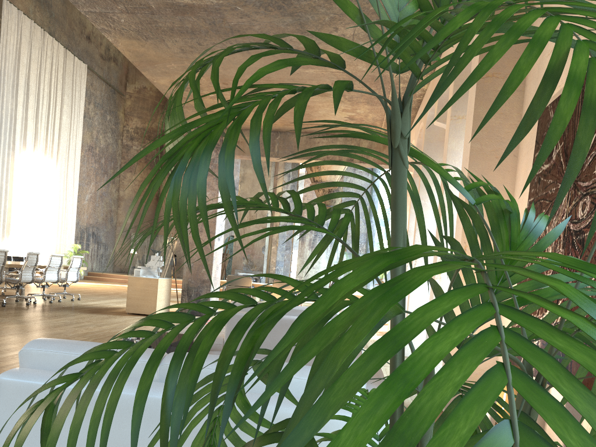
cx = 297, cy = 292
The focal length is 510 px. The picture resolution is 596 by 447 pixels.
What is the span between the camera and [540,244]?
0.80m

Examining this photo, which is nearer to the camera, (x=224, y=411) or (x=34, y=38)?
(x=224, y=411)

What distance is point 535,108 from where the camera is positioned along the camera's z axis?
1.24 feet

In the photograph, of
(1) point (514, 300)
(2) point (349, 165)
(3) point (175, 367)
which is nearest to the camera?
(3) point (175, 367)

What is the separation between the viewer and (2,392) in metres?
1.72

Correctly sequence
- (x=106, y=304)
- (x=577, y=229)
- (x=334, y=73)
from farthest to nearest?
1. (x=106, y=304)
2. (x=334, y=73)
3. (x=577, y=229)

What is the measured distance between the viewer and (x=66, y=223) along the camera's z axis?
20.2m

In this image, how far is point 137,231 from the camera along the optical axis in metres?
0.67

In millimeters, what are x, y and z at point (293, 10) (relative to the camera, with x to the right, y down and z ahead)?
(-53, -3027, 5481)

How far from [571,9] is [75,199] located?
2252cm

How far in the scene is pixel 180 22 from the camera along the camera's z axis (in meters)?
6.00

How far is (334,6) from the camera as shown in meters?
5.34

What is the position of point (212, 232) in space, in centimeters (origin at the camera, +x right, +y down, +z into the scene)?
(-175, -123, 1044)

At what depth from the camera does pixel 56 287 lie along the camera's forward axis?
15.4m

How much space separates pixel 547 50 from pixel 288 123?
255 inches

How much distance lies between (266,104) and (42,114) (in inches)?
806

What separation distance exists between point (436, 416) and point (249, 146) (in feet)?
1.43

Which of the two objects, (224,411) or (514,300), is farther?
(514,300)

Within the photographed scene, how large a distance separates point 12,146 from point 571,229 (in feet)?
59.4

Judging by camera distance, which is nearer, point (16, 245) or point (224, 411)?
point (224, 411)

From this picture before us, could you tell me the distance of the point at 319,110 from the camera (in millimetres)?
8721

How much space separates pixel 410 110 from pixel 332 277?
1.24 ft

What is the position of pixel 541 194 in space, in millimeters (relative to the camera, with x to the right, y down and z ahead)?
(1590, -640, 3340)
